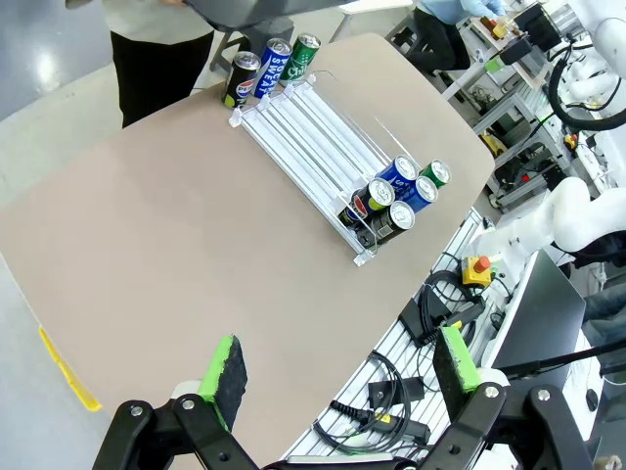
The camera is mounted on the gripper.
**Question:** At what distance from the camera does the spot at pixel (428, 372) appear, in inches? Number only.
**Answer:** 32.0

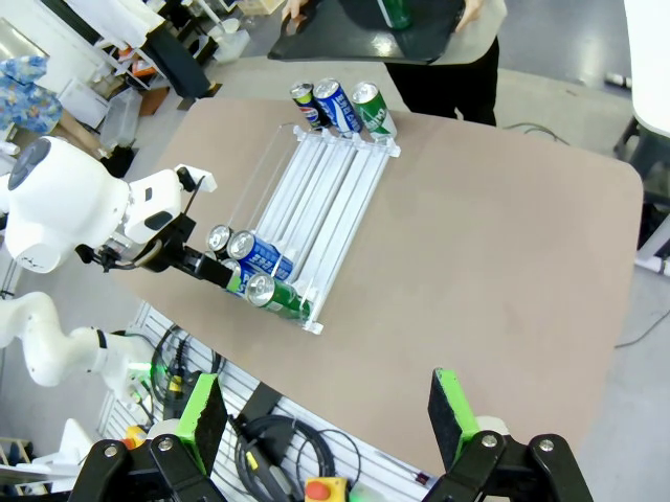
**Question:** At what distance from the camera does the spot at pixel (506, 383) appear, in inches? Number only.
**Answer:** 19.9

